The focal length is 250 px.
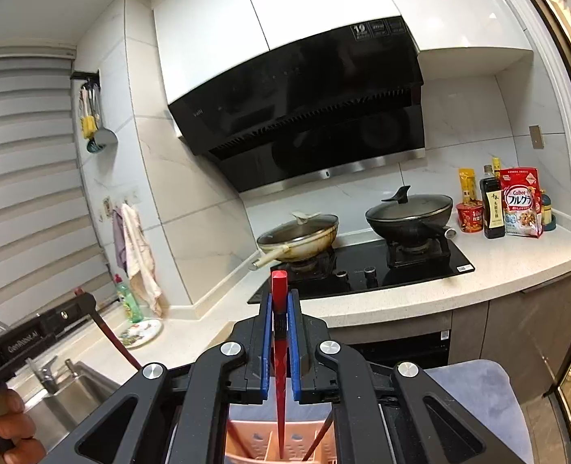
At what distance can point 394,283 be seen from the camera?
69.5cm

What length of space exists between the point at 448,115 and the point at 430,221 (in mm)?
625

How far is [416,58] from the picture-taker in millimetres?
567

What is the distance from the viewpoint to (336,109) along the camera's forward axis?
2.682ft

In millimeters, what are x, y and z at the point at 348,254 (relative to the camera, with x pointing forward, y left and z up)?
(1032, -266, -93)

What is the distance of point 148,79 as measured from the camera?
2.478 ft

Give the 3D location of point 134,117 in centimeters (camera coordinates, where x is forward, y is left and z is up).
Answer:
(69.5, 52.0, 40.0)

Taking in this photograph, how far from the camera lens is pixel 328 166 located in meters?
1.05

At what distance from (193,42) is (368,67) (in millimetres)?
668

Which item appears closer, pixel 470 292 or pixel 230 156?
pixel 470 292

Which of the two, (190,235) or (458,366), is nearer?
(458,366)

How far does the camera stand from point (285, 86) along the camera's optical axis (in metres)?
0.73

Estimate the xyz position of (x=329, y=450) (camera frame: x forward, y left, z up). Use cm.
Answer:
(25.5, -6.5, -31.0)

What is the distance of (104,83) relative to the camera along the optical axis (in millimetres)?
702

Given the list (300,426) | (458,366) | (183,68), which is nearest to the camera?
(300,426)

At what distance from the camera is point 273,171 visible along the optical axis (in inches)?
43.44

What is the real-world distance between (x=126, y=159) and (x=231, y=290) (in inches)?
26.37

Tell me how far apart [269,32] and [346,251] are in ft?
3.04

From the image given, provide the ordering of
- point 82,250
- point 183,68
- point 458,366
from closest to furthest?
1. point 458,366
2. point 183,68
3. point 82,250

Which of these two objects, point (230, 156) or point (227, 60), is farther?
point (230, 156)

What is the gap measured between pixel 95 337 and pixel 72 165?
0.78 meters

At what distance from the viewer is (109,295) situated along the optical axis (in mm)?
925

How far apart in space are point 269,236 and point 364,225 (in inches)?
18.92
